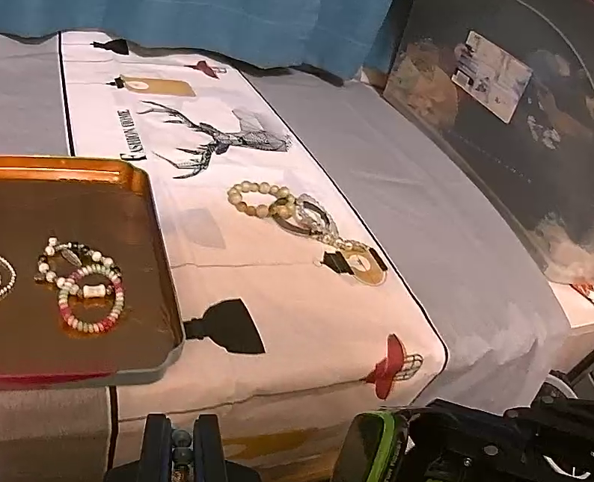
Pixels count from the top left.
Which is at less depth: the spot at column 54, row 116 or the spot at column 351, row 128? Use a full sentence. Between the spot at column 351, row 128 and the spot at column 54, row 116, the nearer to the camera turns out to be the spot at column 54, row 116.
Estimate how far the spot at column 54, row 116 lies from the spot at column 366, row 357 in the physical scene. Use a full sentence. The spot at column 366, row 357 and the spot at column 54, row 116 are 18 in apart.
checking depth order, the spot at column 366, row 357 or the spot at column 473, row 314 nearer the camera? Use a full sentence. Checking the spot at column 366, row 357 against the spot at column 473, row 314, the one with less depth is the spot at column 366, row 357.
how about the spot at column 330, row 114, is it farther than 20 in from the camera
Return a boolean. true
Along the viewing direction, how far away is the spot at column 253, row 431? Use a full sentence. Looking through the camera, the spot at column 253, row 431 is about 15 in away.
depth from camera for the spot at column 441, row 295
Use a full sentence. The photo places the spot at column 441, row 295 at a depth of 20 in.
